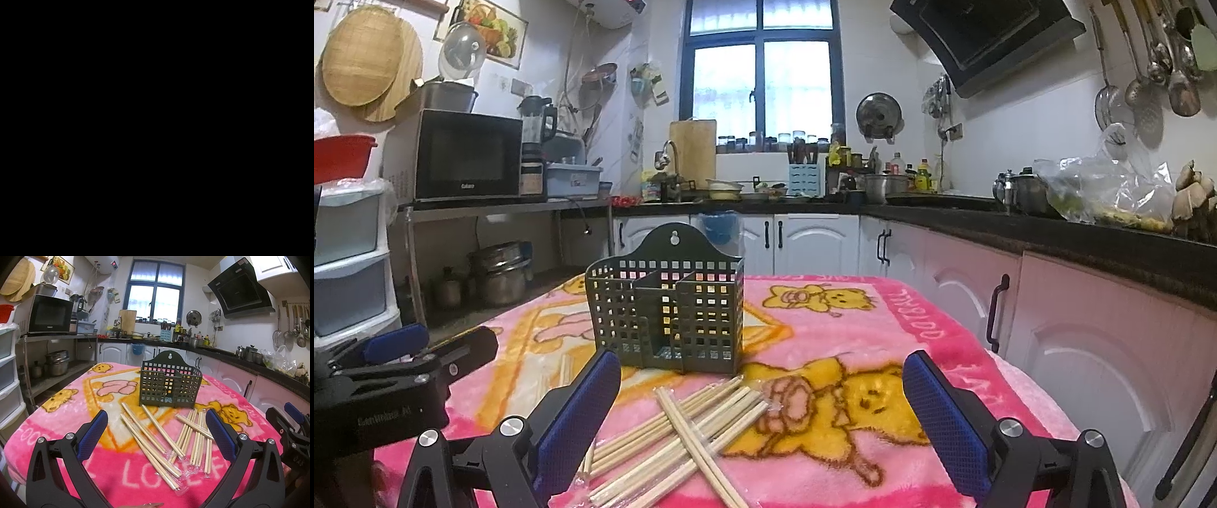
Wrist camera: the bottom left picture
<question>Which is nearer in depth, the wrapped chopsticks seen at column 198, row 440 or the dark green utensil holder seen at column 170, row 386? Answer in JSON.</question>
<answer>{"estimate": "wrapped chopsticks"}</answer>
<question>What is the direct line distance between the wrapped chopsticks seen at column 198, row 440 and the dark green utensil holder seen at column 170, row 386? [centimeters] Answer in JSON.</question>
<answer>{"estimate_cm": 18.5}</answer>
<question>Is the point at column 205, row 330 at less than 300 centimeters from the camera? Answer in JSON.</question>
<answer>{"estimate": true}</answer>
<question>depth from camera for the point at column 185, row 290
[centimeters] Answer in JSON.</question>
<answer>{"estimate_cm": 179.0}</answer>
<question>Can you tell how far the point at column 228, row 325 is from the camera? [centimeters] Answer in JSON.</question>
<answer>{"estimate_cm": 138.2}</answer>
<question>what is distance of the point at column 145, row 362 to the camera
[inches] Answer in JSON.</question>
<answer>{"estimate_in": 14.7}</answer>
